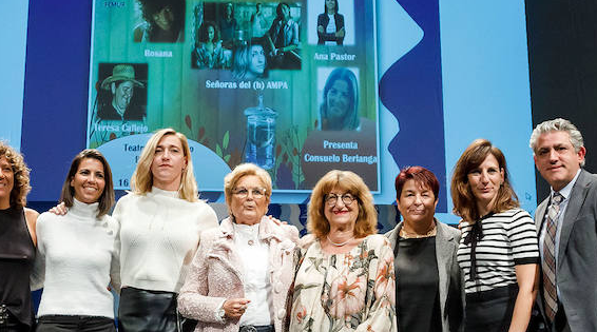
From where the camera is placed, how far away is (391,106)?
5473mm

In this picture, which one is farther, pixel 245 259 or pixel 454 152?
pixel 454 152

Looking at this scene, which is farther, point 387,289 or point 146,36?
point 146,36

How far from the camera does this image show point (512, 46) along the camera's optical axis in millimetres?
5685

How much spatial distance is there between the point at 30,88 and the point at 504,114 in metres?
2.64

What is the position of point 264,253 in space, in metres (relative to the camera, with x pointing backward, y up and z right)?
(-3.35, -0.30, -0.12)

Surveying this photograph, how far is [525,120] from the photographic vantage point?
18.3 ft

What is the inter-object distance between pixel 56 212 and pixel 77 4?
2325mm

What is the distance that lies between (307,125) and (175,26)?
927 mm

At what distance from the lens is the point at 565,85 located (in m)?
5.70

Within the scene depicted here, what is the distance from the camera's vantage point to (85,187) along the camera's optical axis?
348cm

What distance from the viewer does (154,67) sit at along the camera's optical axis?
540 centimetres

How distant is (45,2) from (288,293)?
2946 millimetres

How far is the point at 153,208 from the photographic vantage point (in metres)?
3.51

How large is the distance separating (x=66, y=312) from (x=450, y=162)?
2753 mm

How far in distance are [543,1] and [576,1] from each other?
0.60 feet

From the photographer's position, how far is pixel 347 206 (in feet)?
11.0

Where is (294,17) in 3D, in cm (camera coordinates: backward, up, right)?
(-555, 83, -2)

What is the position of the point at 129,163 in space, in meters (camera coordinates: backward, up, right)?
(-5.27, 0.01, -0.92)

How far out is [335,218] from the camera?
11.0 ft
